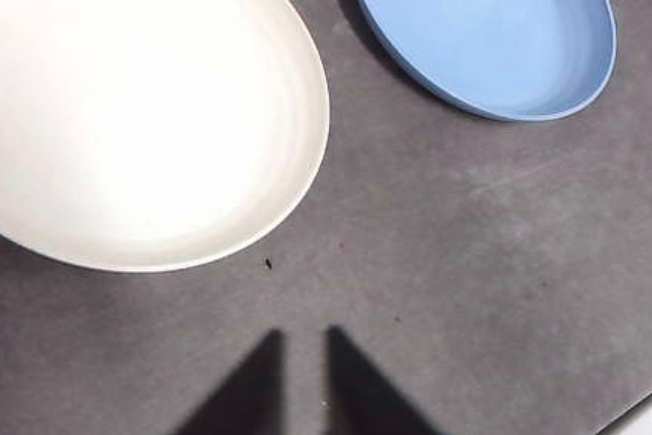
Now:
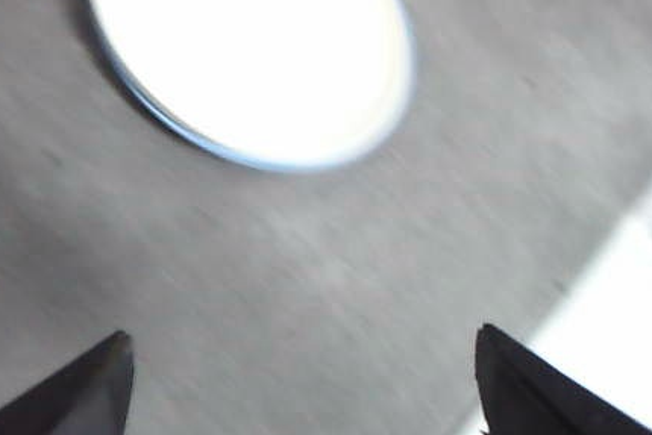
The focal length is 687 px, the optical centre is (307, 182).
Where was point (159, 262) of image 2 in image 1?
[368, 177]
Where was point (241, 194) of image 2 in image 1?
[444, 140]
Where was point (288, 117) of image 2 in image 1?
[494, 84]
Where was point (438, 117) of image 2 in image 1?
[631, 121]
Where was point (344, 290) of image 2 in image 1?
[528, 250]
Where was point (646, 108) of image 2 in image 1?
out of view
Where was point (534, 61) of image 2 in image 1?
out of view
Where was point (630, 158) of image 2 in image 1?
out of view
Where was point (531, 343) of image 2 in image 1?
out of view
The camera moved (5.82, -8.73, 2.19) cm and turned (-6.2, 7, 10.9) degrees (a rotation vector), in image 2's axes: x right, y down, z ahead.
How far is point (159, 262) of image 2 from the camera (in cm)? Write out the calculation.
In image 1: (368, 177)
Lens distortion: small
Corrected for the turn = (368, 177) rotated by (6.2, -7, -10.9) degrees = (275, 99)
Shift in y = 99 - 262 = -163 px
Pixels from centre = 99 - 182 = -83 px
Depth = (focal length * move down - pixels from centre * move ahead) / shift = (687 * (-8.73) - (-83) * 2.19) / (-163) = (-5997.51 - (-181.77)) / (-163) = -5815.74 / (-163) = 35.7 cm
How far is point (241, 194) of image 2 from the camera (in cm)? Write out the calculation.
In image 1: (444, 140)
Lens distortion: small
Corrected for the turn = (444, 140) rotated by (6.2, -7, -10.9) degrees = (343, 49)
Shift in y = 49 - 194 = -145 px
Pixels from centre = 49 - 182 = -133 px
Depth = (focal length * move down - pixels from centre * move ahead) / shift = (687 * (-8.73) - (-133) * 2.19) / (-145) = (-5997.51 - (-291.27)) / (-145) = -5706.24 / (-145) = 39.4 cm
